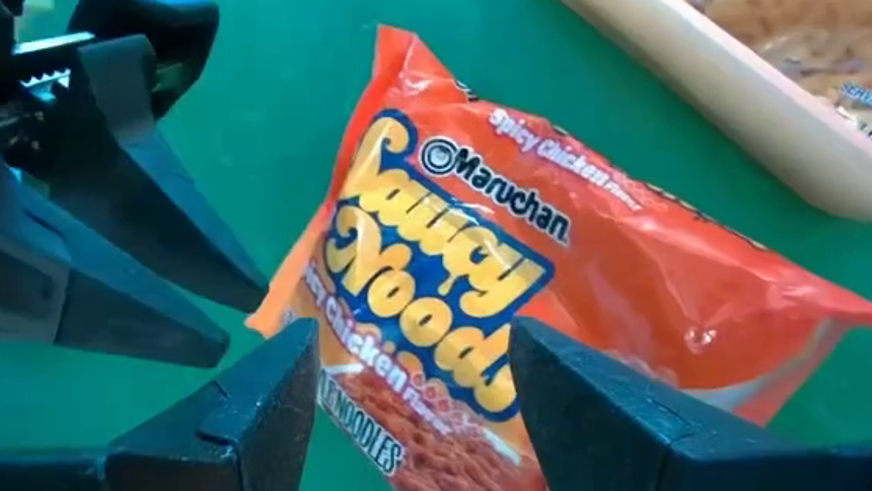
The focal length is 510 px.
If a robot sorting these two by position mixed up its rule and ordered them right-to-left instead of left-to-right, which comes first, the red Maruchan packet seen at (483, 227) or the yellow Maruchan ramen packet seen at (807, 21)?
the yellow Maruchan ramen packet

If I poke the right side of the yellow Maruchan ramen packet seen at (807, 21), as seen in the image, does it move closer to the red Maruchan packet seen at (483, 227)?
yes

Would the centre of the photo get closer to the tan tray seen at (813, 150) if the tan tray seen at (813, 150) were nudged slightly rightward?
no

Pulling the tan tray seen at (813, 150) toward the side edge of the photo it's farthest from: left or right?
left

